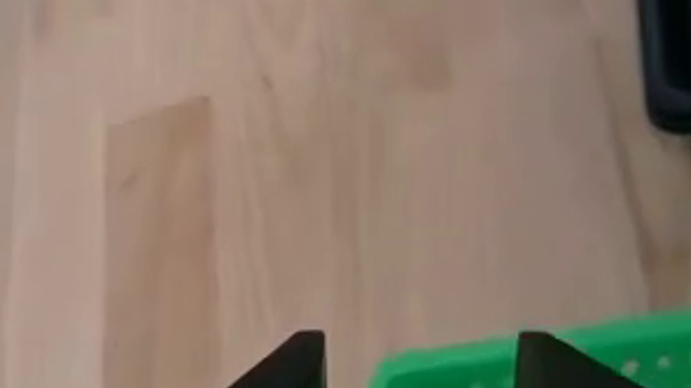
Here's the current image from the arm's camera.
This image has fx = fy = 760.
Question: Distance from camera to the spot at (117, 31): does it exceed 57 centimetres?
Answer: no

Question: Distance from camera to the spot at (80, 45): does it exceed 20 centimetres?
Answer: yes

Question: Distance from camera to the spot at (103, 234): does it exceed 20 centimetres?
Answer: yes

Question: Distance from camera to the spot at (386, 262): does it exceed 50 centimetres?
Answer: no

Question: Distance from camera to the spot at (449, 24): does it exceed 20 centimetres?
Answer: yes

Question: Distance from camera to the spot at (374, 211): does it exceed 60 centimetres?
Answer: no

